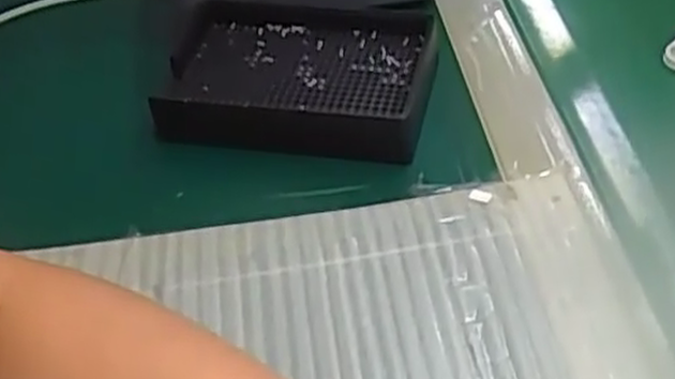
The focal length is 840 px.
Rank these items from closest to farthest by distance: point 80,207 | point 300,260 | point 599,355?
point 599,355 < point 300,260 < point 80,207

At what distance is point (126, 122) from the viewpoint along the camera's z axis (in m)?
0.543

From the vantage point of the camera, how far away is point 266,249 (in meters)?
0.389

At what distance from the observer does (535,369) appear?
0.332 metres

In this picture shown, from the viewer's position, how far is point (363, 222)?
1.302ft

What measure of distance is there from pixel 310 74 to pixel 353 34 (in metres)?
0.037

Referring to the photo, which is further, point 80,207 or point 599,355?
point 80,207

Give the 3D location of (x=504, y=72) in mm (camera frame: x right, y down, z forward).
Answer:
(93, -65, 467)

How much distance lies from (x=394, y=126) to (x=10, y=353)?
0.204 meters

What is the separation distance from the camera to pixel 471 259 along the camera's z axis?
14.77 inches

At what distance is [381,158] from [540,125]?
0.082 metres

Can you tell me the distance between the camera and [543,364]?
334 mm

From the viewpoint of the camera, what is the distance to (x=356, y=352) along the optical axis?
344 millimetres

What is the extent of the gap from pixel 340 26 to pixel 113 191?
19.9 centimetres

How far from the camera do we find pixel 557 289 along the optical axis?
1.190 ft

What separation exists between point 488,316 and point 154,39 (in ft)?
0.927

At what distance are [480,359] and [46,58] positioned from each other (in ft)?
1.136

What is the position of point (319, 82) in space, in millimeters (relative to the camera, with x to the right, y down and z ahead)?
(-9, -57, 450)

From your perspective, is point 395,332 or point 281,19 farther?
point 281,19

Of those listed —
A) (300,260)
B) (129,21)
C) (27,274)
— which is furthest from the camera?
(129,21)

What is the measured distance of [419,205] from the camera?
0.398m

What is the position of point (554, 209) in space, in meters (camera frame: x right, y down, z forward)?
(0.102, 0.009, 0.392)
